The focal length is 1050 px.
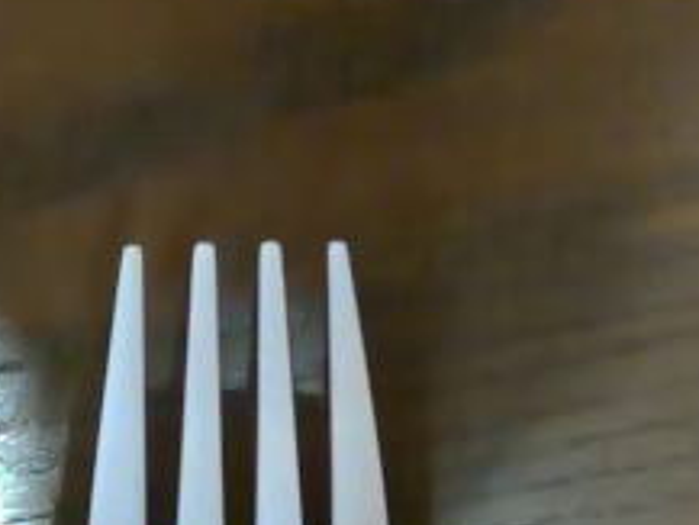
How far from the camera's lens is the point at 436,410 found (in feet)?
0.291

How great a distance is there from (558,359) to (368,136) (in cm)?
2.5

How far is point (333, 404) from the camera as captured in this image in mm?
81

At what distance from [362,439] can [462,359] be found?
0.43 inches

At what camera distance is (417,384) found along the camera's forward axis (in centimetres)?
8.7

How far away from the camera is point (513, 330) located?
0.282 ft

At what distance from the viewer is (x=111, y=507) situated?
0.265ft

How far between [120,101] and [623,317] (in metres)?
0.043

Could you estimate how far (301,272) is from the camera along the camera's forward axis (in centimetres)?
8.1

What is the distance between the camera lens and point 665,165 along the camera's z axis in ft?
0.266

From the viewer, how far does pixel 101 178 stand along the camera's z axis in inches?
3.02

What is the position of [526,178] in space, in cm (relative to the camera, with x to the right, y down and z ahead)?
(1.3, -0.6, 8.0)

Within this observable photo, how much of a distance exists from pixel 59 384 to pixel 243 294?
1.8 centimetres

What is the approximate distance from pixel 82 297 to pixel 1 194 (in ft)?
0.034

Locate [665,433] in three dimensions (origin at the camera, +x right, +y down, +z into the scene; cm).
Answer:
(2.6, 1.4, 9.2)

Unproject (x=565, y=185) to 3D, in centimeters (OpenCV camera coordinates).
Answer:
(1.6, -0.6, 8.1)

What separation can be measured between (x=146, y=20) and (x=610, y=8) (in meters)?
0.032

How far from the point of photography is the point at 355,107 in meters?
0.076
